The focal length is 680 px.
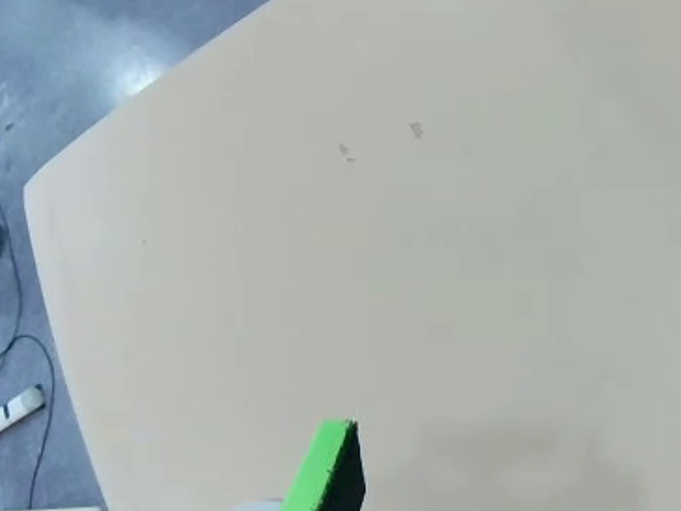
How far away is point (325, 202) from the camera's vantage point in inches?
19.52

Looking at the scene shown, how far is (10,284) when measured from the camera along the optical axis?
6.148 feet

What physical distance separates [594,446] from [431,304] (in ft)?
0.465

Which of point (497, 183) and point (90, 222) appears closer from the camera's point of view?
point (497, 183)

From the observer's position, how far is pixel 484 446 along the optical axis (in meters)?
0.414

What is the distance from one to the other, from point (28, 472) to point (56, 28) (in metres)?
1.401

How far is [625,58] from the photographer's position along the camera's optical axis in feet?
1.394

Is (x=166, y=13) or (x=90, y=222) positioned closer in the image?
(x=90, y=222)

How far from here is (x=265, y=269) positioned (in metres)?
0.504

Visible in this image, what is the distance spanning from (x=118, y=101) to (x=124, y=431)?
1.507m

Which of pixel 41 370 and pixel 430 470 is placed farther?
pixel 41 370

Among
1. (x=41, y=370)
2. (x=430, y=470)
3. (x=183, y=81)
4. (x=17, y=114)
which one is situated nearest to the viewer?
(x=430, y=470)

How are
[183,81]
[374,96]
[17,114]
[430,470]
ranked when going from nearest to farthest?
[430,470]
[374,96]
[183,81]
[17,114]

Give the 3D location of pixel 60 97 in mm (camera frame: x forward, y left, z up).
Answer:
(1958, 888, 472)

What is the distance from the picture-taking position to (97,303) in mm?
566

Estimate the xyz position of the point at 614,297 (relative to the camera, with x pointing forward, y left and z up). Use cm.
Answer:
(39.9, -17.1, -2.9)

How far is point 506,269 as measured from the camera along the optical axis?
1.416ft

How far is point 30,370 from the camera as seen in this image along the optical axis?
5.793 feet

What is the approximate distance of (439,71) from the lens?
0.481m

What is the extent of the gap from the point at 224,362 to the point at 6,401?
5.279 ft

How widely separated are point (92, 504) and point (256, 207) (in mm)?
1396

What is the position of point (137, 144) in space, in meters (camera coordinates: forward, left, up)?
(0.587, 0.186, 0.097)

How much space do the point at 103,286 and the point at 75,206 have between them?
9.0 centimetres
